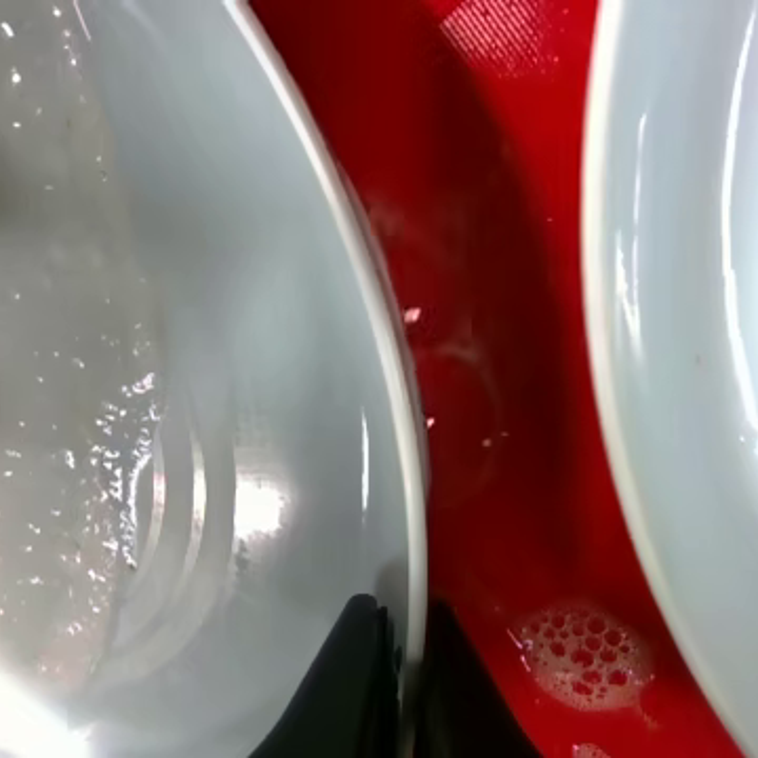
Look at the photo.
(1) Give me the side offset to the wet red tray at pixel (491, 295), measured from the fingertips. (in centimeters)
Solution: From here, 1.1 cm right.
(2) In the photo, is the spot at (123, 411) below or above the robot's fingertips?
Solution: The spot at (123, 411) appears above the robot's fingertips in the photo.
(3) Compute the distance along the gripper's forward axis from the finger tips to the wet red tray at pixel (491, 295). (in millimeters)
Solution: Around 6 mm forward.
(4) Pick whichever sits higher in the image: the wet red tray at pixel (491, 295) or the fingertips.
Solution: The wet red tray at pixel (491, 295) is higher in the image.
